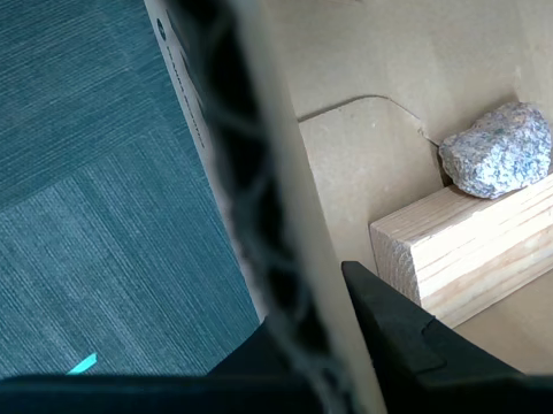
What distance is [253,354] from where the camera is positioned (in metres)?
0.062

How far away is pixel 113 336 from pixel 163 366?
46 millimetres

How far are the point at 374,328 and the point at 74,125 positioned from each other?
0.303 metres

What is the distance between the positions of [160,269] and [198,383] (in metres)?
0.324

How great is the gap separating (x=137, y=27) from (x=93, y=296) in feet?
0.646

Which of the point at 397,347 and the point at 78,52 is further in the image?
the point at 78,52

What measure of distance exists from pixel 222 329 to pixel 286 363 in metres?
0.318

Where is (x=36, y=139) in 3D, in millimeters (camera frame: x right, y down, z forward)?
(-165, -46, 314)

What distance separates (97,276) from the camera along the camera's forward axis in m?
0.334

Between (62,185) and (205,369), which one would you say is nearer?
(62,185)

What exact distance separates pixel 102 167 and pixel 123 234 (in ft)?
0.166

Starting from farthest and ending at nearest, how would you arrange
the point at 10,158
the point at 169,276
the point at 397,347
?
the point at 169,276 > the point at 10,158 > the point at 397,347

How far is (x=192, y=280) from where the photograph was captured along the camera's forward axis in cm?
35.4

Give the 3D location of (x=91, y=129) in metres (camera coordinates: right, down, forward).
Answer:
(-0.131, -0.055, 0.324)

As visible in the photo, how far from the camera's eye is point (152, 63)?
13.02 inches

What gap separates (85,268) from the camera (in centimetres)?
33.1

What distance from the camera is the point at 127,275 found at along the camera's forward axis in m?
0.340

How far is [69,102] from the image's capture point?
0.318 meters

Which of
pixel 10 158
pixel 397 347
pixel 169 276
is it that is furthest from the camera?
pixel 169 276

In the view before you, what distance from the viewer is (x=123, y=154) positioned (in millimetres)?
332

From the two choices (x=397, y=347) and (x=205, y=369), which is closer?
(x=397, y=347)

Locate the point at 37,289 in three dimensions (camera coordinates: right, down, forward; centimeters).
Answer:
(-16.8, 5.8, 32.2)

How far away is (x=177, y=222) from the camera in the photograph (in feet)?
1.138
